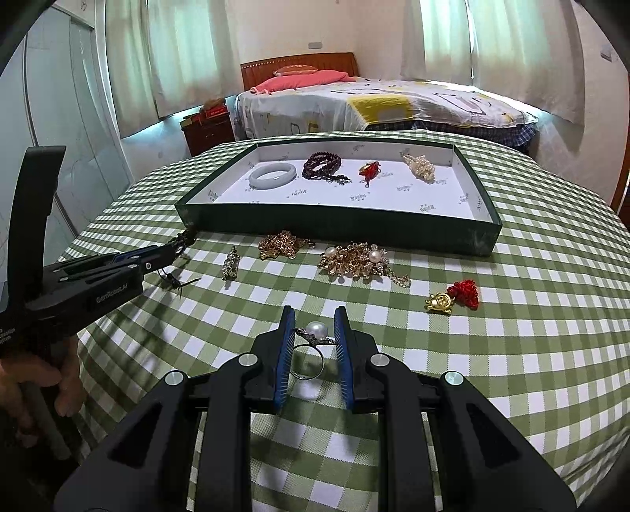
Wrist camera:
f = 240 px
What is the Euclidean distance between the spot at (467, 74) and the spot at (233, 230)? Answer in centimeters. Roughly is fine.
200
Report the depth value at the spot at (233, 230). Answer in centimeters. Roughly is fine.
24
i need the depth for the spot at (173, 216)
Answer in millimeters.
308
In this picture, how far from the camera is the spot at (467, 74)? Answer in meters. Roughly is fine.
1.15
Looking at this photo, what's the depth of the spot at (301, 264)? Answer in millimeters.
197
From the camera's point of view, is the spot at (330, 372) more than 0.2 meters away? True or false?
False.
